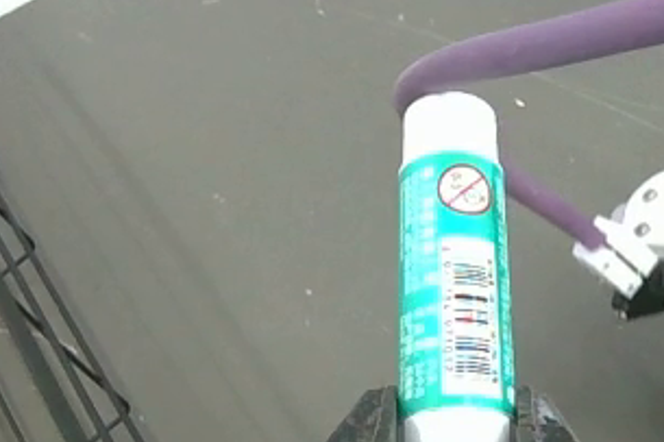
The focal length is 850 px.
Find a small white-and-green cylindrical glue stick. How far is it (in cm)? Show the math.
Position in the image: (453, 253)
Edge pixels: (401, 301), (508, 301)
Apparent size = 508 - 401 = 107 px
True size ≈ 1.8 cm
Depth = focal length × true size / apparent size = 850 × 1.8 / 107 = 14.3 cm
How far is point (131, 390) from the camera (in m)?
0.431
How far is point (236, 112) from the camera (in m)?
0.519
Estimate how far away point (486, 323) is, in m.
0.137
